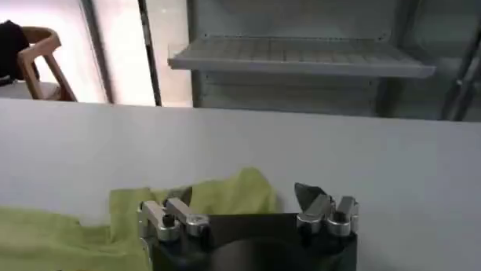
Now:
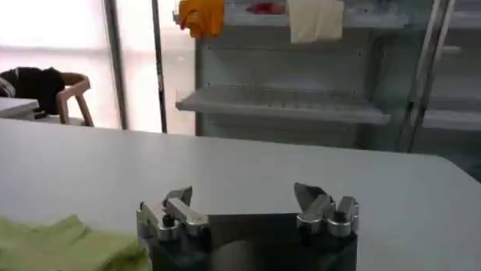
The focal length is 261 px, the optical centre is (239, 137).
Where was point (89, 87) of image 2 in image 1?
[59, 44]
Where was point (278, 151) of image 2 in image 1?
[341, 132]
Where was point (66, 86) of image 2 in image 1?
[30, 44]
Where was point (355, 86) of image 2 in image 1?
[383, 31]
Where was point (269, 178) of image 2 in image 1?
[353, 186]
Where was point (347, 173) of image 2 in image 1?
[470, 167]
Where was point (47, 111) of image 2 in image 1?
[12, 77]
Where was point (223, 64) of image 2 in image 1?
[221, 8]
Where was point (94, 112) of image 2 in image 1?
[69, 74]
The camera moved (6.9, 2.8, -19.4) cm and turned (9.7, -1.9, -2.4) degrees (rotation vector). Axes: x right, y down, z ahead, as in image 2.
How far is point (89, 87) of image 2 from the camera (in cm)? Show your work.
Match in image 1: (59, 44)
Lens distortion: small
Corrected for the turn = (59, 44) rotated by (-9.7, 1.9, 2.4) degrees = (82, 86)
Disparity in x = 82 - 89 = -7 px, too small to triangulate
Estimated depth: about 163.5 cm
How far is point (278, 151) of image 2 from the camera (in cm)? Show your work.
Match in image 1: (341, 132)
Lens distortion: small
Corrected for the turn = (341, 132) rotated by (-9.7, 1.9, 2.4) degrees = (352, 181)
Disparity in x = 352 - 278 = 74 px
Pixels from centre = 352 - 239 = 113 px
Depth = (focal length * move right - pixels from centre * move ahead) / disparity = (261 * 6.9 - 113 * (-19.4)) / 74 = (1800.9 - (-2192.2)) / 74 = 3993.1 / 74 = 54.0 cm
